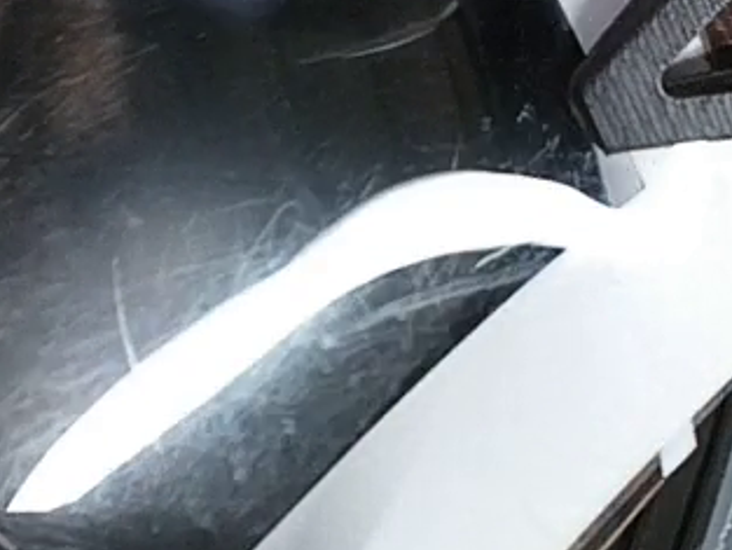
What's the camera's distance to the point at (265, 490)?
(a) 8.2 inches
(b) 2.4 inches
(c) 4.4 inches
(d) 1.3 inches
c

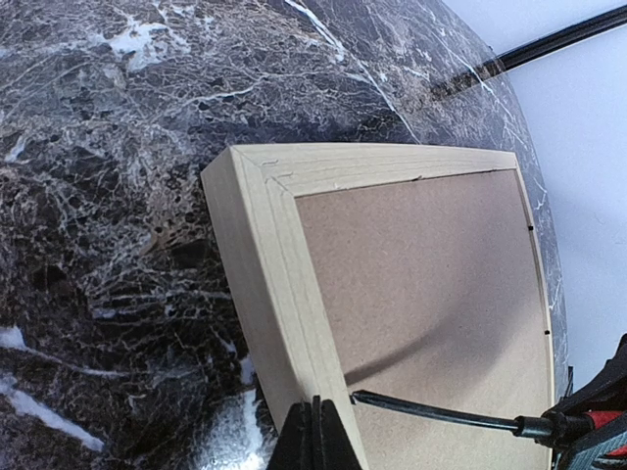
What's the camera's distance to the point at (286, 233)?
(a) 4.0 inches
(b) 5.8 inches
a

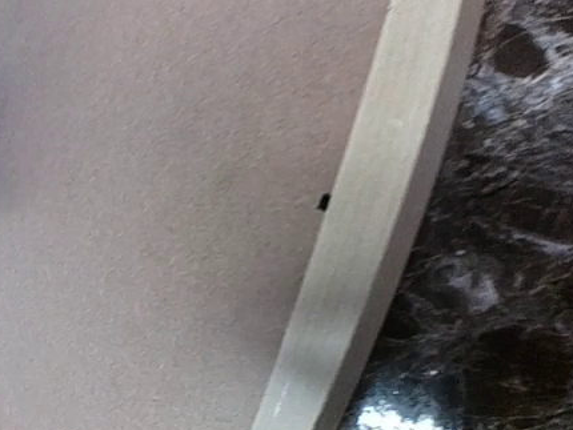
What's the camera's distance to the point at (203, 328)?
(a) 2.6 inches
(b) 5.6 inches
b

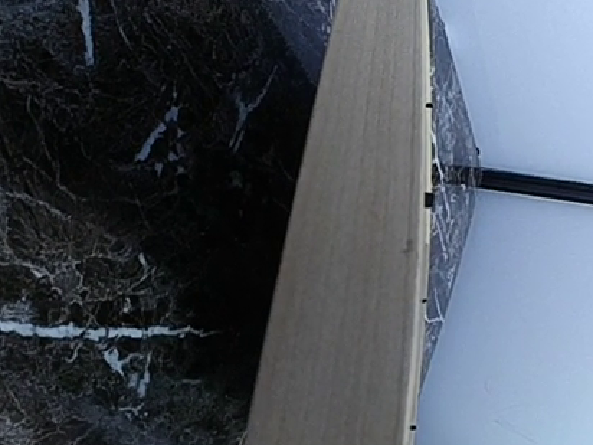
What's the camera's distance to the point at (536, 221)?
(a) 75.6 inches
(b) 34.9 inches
b

